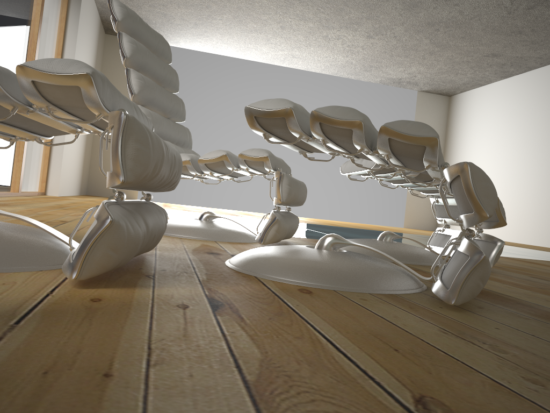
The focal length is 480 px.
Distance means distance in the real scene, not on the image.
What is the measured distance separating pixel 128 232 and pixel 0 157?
3.30 metres

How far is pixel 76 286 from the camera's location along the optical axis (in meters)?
0.80

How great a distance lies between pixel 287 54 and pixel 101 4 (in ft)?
8.80

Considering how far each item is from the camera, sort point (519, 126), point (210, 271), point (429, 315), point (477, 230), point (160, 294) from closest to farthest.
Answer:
point (160, 294)
point (429, 315)
point (210, 271)
point (477, 230)
point (519, 126)

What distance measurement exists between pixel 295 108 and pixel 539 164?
6.38 meters

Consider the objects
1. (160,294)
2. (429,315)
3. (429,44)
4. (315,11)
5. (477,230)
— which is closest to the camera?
(160,294)

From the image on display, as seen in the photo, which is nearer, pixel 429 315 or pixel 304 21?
pixel 429 315

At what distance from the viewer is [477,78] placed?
737cm

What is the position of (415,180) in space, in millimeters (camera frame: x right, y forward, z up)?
(419, 1416, 33)

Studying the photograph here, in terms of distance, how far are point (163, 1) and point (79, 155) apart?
2.20 meters

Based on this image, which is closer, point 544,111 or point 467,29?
point 467,29

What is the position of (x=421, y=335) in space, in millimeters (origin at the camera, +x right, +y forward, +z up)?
(222, 722, -218)

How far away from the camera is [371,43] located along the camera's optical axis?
639 cm

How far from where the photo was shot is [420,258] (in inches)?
74.1

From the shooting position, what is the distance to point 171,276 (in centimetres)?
100

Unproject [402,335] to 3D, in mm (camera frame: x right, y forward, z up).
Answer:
(189, 709, -214)

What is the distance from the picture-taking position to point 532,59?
6.33m

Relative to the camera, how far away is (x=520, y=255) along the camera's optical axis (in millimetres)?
3364

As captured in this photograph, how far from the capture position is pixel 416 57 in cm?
675

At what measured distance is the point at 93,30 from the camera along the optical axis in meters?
6.09

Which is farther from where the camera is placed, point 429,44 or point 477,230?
point 429,44

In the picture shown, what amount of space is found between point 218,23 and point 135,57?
14.9 feet

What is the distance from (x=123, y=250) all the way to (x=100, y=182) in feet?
22.2
